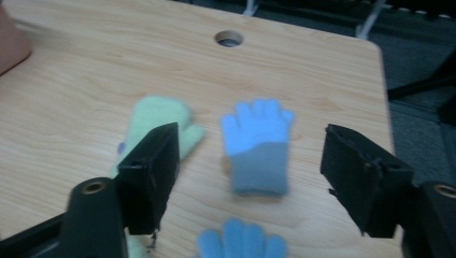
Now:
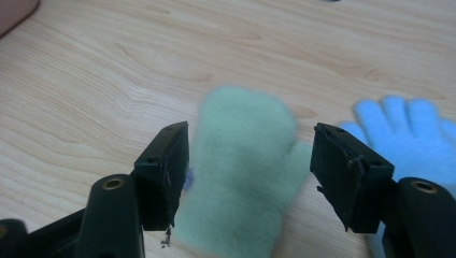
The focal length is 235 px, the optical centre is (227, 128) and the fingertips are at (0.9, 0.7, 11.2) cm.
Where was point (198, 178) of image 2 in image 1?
[127, 145]
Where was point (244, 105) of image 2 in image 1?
[159, 104]
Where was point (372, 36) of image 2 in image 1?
[253, 66]
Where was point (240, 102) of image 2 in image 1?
[156, 103]
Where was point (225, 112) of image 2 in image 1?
[147, 109]
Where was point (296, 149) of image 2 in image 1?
[189, 128]
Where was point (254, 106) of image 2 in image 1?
[164, 105]
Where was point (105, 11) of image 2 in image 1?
[78, 56]
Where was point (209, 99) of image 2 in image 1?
[138, 103]
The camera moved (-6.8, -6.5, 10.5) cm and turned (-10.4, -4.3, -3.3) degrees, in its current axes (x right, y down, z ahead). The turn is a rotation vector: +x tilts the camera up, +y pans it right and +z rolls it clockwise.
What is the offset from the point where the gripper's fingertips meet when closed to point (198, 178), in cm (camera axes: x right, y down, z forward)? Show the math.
Match in image 1: (127, 145)
Lens distortion: small
Corrected for the turn = (127, 145) rotated by (10.4, 4.3, 3.3) degrees = (147, 97)
Disparity in y = 97 - 178 = -81 px
Pixels from centre = 97 - 128 = -31 px
Depth = (focal length * move down - pixels from centre * move ahead) / disparity = (235 * (-6.5) - (-31) * 10.5) / (-81) = (-1527.5 - (-325.5)) / (-81) = -1202 / (-81) = 14.8 cm
Right of the camera = (x - centre x) * depth / focal length = (198 - 227) * 14.8 / 235 = -1.8 cm
Down from the camera = (y - centre y) * depth / focal length = (178 - 128) * 14.8 / 235 = 3.1 cm
From the fingertips = (right, down, depth) - fingertips = (-1.8, 3.1, 14.8) - (0.9, 0.7, 11.2) = (-2.7, 2.4, 3.6) cm
If I closed now, would that point be between the fingertips? no
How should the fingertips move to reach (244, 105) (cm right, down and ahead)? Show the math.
Match in image 1: (159, 104)
Lens distortion: small
Corrected for the turn = (159, 104) rotated by (10.4, 4.3, 3.3) degrees = (178, 57)
Disparity in x = 178 - 244 = -66 px
Pixels from centre = 178 - 227 = -49 px
Depth = (focal length * move right - pixels from centre * move ahead) / disparity = (235 * (-6.8) - (-49) * 10.5) / (-66) = (-1598 - (-514.5)) / (-66) = -1083.5 / (-66) = 16.4 cm
Right of the camera = (x - centre x) * depth / focal length = (244 - 227) * 16.4 / 235 = 1.2 cm
Down from the camera = (y - centre y) * depth / focal length = (105 - 128) * 16.4 / 235 = -1.6 cm
From the fingertips = (right, down, depth) - fingertips = (1.2, -1.6, 16.4) - (0.9, 0.7, 11.2) = (0.3, -2.3, 5.2) cm
If I closed now, would that point be between the fingertips? no
